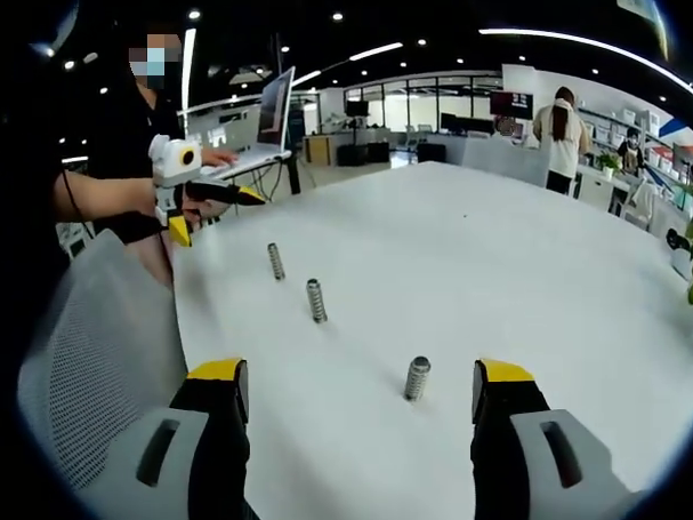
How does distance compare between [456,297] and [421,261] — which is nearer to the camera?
[456,297]

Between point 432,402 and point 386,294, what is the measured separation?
16.2 centimetres

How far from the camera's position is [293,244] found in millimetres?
465

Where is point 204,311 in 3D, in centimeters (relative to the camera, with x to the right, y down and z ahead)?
(-21.1, 7.6, 31.1)

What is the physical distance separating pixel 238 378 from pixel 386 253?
346 mm

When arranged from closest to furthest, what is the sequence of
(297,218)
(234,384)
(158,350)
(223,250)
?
(234,384) → (158,350) → (223,250) → (297,218)

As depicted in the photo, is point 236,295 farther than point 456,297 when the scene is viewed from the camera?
Yes

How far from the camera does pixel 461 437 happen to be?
0.145m

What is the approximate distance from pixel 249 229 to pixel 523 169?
1.116 meters

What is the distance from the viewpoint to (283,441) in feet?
0.521

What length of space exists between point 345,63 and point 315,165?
9.710 feet

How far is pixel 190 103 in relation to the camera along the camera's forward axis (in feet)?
12.365

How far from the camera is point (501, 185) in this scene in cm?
76.6

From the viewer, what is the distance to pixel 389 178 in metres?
0.864

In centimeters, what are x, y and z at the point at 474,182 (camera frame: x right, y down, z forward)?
(49.1, -30.0, 80.7)

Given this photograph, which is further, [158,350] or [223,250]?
[223,250]

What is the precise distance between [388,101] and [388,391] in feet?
21.609

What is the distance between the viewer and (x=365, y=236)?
0.469 meters

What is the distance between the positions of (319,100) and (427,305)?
640.2cm

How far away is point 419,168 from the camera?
1.018 metres

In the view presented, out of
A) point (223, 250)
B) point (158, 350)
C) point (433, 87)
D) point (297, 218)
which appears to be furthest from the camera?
point (433, 87)

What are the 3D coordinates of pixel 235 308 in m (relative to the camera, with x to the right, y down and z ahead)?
(-0.158, 0.068, 0.315)

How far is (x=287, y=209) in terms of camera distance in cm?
65.1
